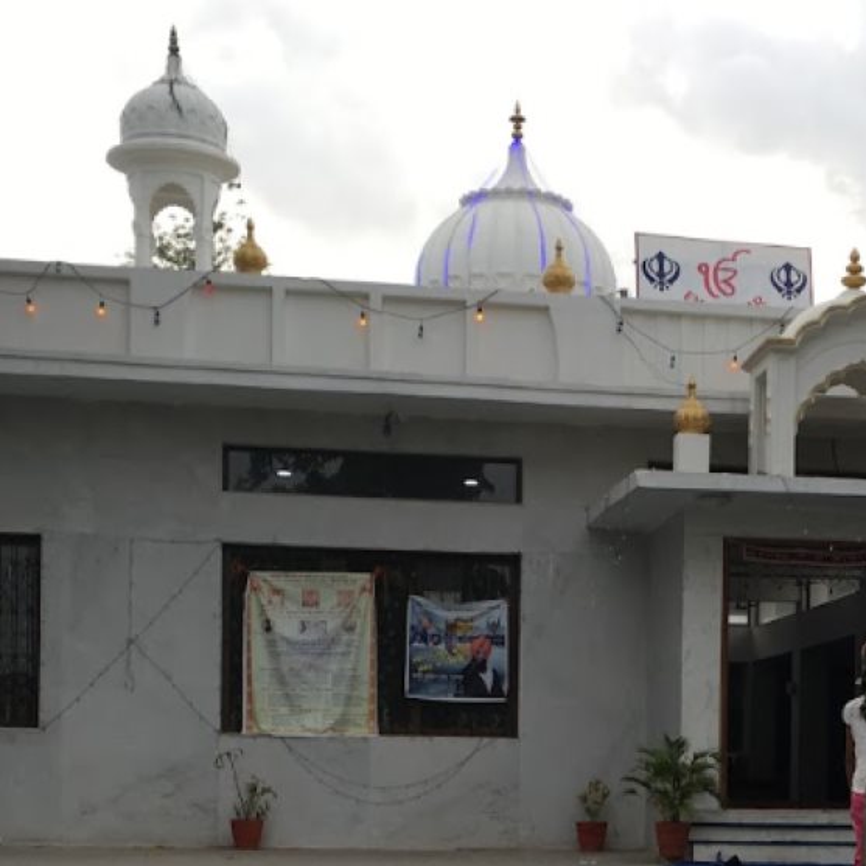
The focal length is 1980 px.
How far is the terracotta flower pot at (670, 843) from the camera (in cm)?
1578.1
